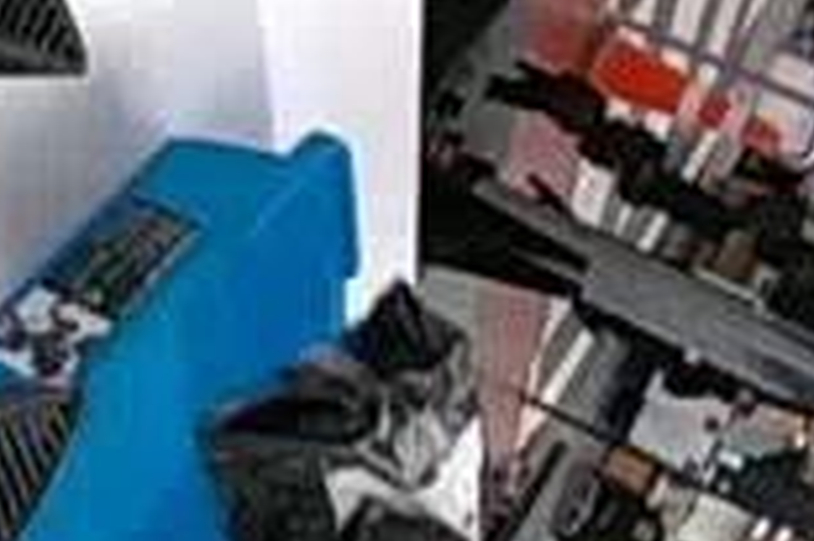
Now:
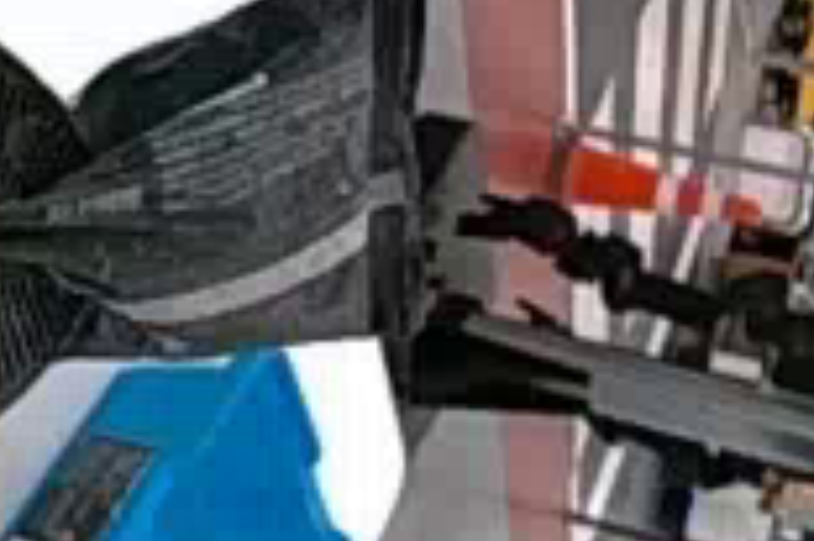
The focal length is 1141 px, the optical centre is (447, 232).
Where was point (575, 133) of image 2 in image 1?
[613, 22]
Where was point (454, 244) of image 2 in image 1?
[480, 104]
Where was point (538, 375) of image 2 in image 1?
[536, 252]
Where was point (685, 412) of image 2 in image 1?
[673, 316]
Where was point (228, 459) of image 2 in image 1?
[260, 256]
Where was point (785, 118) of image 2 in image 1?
out of view
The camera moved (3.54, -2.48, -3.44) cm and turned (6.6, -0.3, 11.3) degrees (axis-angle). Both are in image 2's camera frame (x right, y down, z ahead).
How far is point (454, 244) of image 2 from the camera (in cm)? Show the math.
Match in image 1: (480, 104)
Lens distortion: small
Without the rotation = (480, 104) rotated by (-6.6, 0.3, -11.3) degrees = (473, 231)
Shift in x = 473 − 454 = 19 px
Pixels from centre = 473 − 447 = 26 px
Depth = (focal length × move right − pixels from centre × move ahead) / shift = (1141 × 3.54 − 26 × (-3.44)) / 19 = (4039.14 − (-89.44)) / 19 = 4128.58 / 19 = 217.3 cm
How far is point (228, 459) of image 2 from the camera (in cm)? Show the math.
Match in image 1: (260, 256)
Lens distortion: small
Without the rotation = (260, 256) rotated by (-6.6, 0.3, -11.3) degrees = (286, 424)
Shift in x = 286 − 228 = 58 px
Pixels from centre = 286 − 447 = -161 px
Depth = (focal length × move right − pixels from centre × move ahead) / shift = (1141 × 3.54 − (-161) × (-3.44)) / 58 = (4039.14 − 553.84) / 58 = 3485.3 / 58 = 60.1 cm
